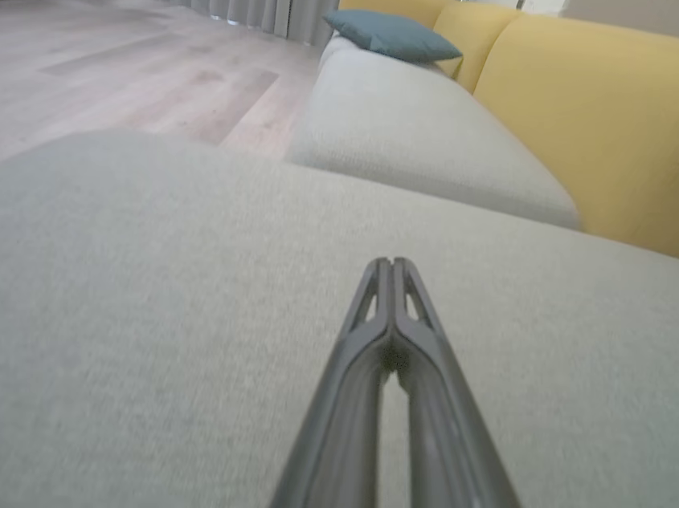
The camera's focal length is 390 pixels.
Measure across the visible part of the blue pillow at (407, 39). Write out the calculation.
Actual span ≈ 64.3 cm
Edges: (325, 15), (460, 55)
Span in pixels = sqrt((460 - 325)^2 + (55 - 15)^2) = 141 px
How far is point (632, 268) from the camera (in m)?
0.468
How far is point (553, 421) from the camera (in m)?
0.243
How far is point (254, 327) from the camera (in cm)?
23.9
